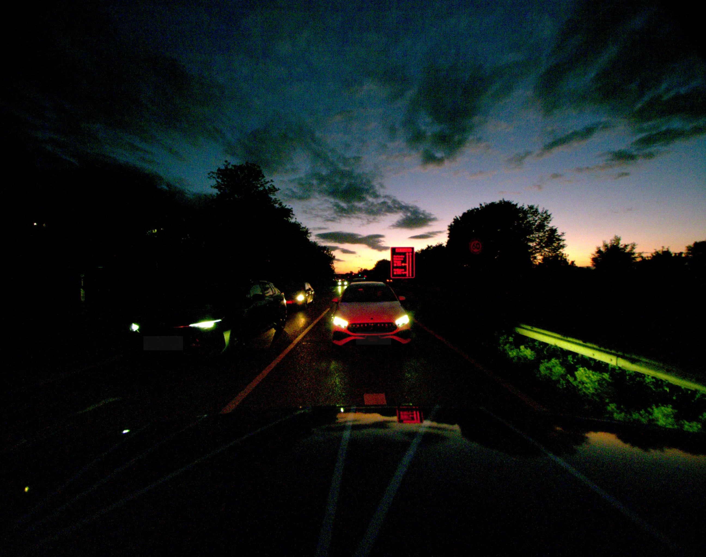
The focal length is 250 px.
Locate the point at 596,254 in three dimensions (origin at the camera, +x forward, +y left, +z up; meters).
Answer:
(30.16, -29.52, 3.24)

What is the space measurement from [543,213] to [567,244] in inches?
176

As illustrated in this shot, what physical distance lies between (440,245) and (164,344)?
55518 millimetres

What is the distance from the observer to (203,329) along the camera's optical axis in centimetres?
431

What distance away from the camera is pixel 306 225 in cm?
6187

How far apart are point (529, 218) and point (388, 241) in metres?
17.4

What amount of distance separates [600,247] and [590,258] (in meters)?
1.63

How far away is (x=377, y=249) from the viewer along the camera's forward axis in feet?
86.8

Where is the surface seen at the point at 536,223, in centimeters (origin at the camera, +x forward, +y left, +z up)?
(2758, -2031, 646)

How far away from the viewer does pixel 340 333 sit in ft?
17.0

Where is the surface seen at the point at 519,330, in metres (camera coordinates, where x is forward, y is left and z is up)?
(4.48, -2.99, -0.90)

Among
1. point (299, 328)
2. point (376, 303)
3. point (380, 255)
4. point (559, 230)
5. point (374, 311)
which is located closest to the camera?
point (374, 311)

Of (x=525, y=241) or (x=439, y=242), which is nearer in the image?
(x=525, y=241)

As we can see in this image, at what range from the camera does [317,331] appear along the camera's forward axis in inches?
316

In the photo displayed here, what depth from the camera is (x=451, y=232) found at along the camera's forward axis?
39528mm

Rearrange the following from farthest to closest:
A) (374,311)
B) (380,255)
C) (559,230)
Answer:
(559,230) → (380,255) → (374,311)

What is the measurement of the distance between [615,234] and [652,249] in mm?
36057

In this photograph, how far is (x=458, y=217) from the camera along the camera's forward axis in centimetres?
3796

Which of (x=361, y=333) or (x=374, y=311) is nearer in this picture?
(x=361, y=333)

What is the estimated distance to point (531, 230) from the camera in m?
28.5

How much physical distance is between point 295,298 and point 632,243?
38.5 metres

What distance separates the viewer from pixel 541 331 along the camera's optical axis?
4362mm

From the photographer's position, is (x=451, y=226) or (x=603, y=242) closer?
(x=603, y=242)
